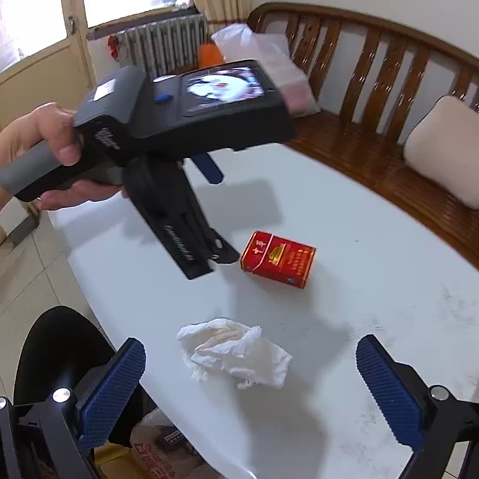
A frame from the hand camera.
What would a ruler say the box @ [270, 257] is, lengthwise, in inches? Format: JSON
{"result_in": 3}
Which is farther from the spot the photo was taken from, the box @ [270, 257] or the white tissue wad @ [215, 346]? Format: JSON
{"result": "box"}
